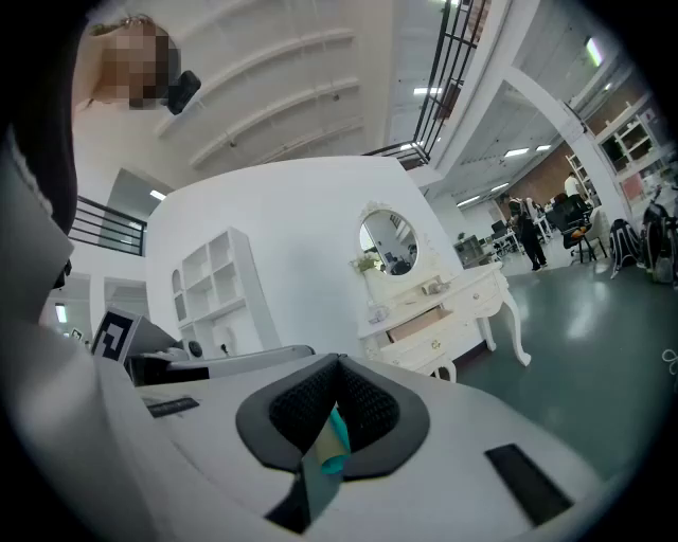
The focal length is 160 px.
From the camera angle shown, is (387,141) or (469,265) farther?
(387,141)

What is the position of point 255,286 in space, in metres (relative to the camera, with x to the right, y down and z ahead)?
(-0.706, 0.141, 1.265)

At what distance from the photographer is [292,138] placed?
3.840m

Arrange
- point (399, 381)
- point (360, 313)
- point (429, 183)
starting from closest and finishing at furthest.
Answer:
point (399, 381) < point (360, 313) < point (429, 183)

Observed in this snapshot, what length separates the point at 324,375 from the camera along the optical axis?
9.3 cm

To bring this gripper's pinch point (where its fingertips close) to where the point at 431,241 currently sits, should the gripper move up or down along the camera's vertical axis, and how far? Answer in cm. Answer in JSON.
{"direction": "up", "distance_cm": 28.0}

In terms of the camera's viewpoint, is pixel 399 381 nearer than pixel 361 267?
Yes

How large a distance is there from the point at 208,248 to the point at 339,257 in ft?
3.863

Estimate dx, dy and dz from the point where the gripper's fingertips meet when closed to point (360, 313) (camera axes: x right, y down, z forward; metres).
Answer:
(0.176, 0.291, 1.105)

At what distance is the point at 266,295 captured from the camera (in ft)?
4.344

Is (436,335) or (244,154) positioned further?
(244,154)

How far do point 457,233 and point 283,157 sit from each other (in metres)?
5.579

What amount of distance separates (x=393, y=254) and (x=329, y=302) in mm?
642

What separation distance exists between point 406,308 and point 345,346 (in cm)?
58.0

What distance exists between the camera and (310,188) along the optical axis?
1.422 metres

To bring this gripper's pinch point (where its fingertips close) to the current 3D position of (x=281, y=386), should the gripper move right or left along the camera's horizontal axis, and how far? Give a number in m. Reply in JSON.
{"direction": "left", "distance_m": 0.022}

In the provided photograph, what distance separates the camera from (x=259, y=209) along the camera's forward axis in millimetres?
1460

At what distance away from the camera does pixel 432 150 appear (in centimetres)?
267.7

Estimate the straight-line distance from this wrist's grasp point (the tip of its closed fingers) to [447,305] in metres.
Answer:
0.884

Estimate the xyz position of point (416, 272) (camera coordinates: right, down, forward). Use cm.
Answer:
(60.6, 2.2, 117.1)

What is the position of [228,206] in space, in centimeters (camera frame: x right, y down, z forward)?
(-124.1, -70.6, 151.6)

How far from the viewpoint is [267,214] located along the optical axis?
1.439 m

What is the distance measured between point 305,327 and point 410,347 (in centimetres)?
92.2

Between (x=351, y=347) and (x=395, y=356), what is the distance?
28.55 inches

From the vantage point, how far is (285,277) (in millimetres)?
1329

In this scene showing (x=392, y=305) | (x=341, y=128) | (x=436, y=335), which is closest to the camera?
(x=436, y=335)

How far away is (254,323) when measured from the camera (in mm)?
1050
